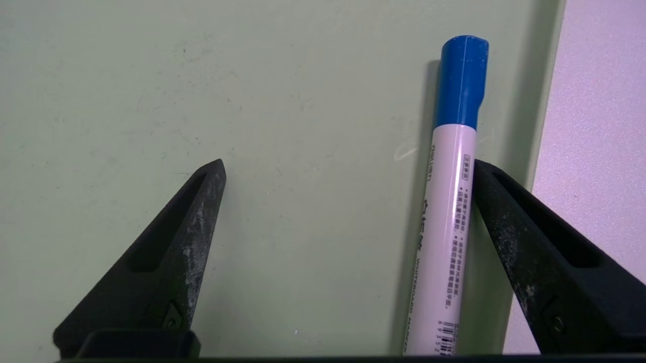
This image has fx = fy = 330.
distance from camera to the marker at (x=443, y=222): 107mm
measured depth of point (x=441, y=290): 103mm
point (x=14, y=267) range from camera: 137mm
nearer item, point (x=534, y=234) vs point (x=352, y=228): point (x=534, y=234)
